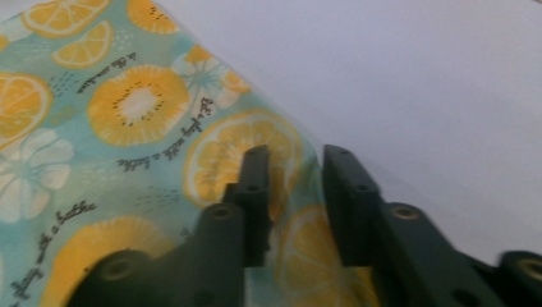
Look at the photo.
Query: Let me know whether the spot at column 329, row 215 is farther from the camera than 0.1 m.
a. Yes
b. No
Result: b
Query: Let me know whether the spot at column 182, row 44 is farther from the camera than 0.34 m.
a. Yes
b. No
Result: b
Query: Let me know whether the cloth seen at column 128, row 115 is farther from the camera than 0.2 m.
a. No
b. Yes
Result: a
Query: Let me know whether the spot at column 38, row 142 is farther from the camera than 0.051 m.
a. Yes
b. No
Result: a
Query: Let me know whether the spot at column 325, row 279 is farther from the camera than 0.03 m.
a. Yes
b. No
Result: a
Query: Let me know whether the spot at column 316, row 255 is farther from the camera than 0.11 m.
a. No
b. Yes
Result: a
